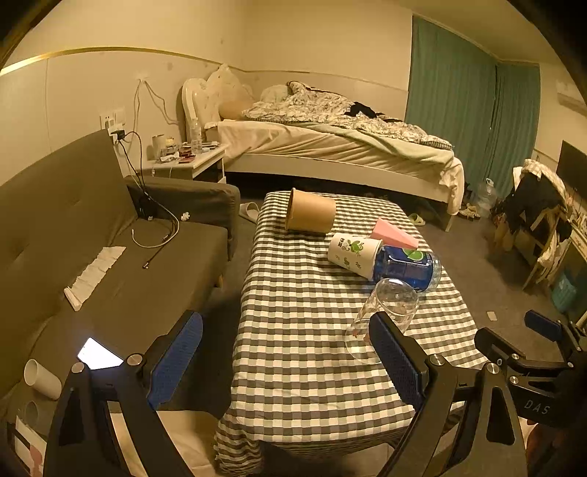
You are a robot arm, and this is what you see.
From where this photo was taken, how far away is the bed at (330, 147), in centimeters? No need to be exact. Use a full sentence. In camera coordinates, the bed at (330, 147) has a depth of 135 centimeters.
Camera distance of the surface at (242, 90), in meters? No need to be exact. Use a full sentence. From where the picture was taken, the surface at (242, 90) is about 1.98 meters away.
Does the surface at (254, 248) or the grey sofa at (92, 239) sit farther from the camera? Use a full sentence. Between the surface at (254, 248) and the grey sofa at (92, 239), the greater distance from the camera belongs to the grey sofa at (92, 239).
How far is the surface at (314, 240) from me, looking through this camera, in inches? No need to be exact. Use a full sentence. Measured from the camera, the surface at (314, 240) is 18 inches away.
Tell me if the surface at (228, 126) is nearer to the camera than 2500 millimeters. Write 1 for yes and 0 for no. 1
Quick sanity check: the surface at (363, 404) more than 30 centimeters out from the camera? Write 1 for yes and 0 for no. 0
